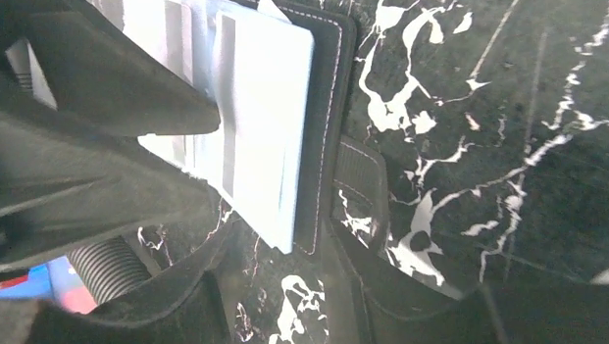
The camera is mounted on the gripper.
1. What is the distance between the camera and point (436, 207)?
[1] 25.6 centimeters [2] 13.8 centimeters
2
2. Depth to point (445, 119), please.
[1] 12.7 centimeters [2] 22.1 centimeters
1
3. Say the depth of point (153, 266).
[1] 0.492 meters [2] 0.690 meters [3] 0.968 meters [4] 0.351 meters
4
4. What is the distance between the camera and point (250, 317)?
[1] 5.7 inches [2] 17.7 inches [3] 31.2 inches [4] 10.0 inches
4
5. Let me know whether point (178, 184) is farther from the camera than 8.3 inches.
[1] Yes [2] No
2
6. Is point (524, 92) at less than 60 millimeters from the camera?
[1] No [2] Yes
1
